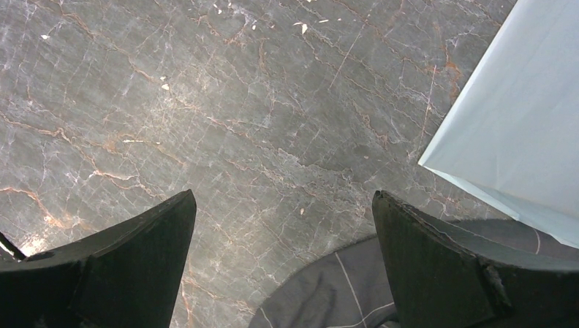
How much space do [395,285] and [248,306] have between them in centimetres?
21.8

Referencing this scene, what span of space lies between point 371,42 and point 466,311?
23.9 centimetres

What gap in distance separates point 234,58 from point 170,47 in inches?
2.18

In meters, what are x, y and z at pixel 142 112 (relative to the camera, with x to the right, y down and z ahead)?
(-0.130, -0.046, 0.275)

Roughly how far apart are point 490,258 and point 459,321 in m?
0.018

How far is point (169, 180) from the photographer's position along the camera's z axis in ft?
0.931

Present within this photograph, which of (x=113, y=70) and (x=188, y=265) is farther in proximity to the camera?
(x=188, y=265)

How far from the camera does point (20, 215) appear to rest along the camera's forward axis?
28.8 cm

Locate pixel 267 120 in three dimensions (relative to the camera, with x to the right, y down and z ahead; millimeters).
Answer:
(-20, -38, 276)

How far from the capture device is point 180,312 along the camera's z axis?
0.302 meters

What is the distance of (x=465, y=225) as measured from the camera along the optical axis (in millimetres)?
285

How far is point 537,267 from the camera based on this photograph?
0.199 ft

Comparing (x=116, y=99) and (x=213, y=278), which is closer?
(x=116, y=99)

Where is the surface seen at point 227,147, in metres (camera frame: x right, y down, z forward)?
(-0.055, -0.015, 0.280)

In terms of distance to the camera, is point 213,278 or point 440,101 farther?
point 213,278

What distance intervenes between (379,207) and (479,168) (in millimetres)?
193

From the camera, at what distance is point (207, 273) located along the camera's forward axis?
296 millimetres

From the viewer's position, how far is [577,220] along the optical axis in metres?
0.288

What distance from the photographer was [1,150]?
0.917 ft

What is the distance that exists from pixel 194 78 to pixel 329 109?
0.120 metres

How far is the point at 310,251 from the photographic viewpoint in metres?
0.293
